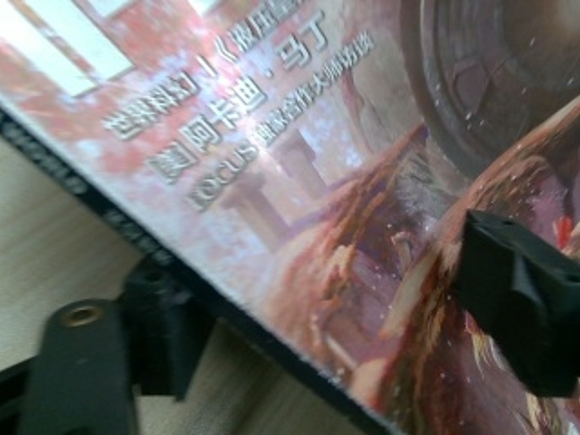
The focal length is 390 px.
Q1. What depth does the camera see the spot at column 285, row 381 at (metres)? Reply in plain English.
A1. The camera is separated from the spot at column 285, row 381 by 0.111 m.

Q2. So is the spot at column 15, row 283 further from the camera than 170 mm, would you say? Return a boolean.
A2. false

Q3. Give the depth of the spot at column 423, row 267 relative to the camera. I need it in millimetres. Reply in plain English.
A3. The z-distance from the camera to the spot at column 423, row 267 is 86 mm.

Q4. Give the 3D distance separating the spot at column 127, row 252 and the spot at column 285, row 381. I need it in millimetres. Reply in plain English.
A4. As the crow flies, the spot at column 127, row 252 to the spot at column 285, row 381 is 59 mm.

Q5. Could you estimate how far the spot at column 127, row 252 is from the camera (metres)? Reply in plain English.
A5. From the viewpoint of this photo, the spot at column 127, row 252 is 0.118 m away.

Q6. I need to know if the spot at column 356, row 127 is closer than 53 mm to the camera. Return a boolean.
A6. false

